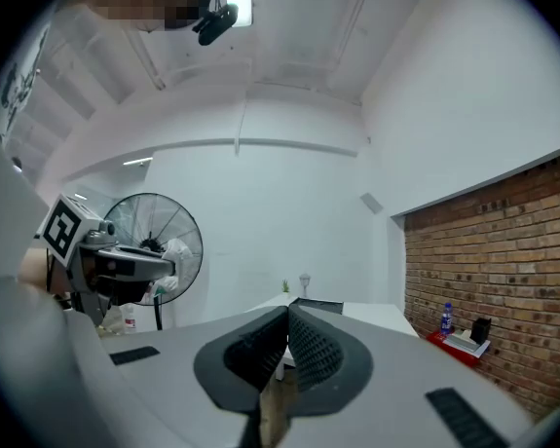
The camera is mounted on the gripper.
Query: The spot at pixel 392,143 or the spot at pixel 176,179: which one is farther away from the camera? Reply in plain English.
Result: The spot at pixel 176,179 is more distant.
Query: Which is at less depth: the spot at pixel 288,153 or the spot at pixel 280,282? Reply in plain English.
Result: The spot at pixel 280,282, it seems.
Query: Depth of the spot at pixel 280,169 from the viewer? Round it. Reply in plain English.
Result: It's about 1.5 meters away.
